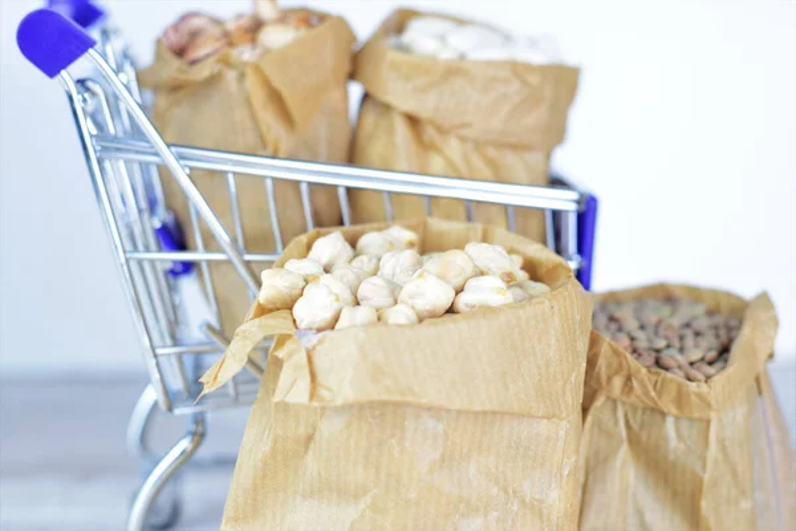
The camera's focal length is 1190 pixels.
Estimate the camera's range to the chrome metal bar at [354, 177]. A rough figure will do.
About 11 in from the camera.
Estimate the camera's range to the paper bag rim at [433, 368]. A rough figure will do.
About 9 in from the camera.
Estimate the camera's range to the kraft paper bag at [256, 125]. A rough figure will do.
About 12 in from the camera.
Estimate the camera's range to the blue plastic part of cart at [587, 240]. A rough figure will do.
About 12 in from the camera.
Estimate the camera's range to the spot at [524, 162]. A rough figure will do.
About 13 in from the camera.
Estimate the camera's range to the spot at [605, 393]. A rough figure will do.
About 11 in from the camera.
